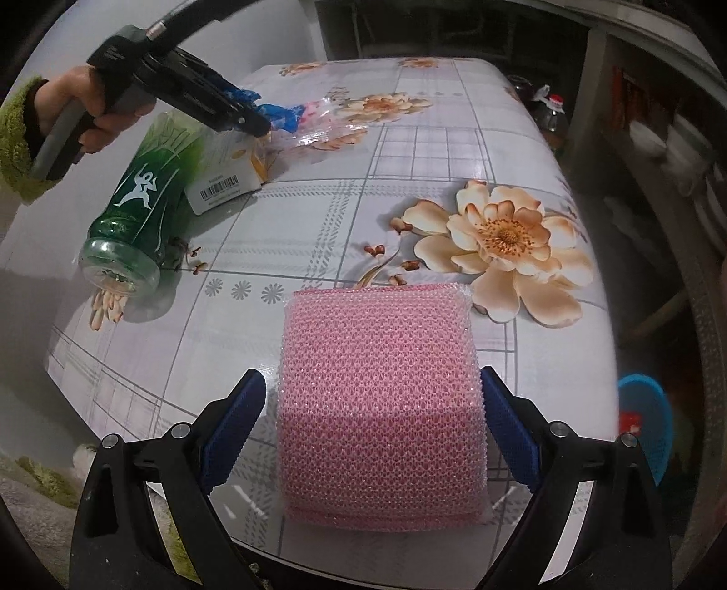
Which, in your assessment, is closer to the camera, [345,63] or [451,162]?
[451,162]

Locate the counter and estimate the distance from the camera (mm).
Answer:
[317, 226], 185 mm

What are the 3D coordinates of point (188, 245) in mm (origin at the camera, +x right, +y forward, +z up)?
(-156, 198, 46)

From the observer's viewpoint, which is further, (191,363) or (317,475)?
(191,363)

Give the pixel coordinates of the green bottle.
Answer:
[136,213]

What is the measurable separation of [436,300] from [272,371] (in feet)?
0.30

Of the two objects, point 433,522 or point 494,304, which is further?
point 494,304

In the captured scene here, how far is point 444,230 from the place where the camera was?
170mm

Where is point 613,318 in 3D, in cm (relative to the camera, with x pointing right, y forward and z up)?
(16.4, 13.8, -1.3)

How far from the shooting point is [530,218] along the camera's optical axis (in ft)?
0.54

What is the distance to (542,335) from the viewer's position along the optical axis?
4.99 inches

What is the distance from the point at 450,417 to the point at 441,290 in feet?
0.17

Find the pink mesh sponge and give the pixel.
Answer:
(381,400)

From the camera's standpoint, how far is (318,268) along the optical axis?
167 mm

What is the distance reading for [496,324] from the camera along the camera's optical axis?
13.4 cm

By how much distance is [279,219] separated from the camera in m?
0.19

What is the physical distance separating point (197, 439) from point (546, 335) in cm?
15.8

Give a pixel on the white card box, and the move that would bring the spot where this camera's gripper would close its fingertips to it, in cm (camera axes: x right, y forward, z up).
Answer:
(226, 177), offset (-12.3, 6.8, 13.9)

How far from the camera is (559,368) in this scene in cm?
11.7

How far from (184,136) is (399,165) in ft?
0.60

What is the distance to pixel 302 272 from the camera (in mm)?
167
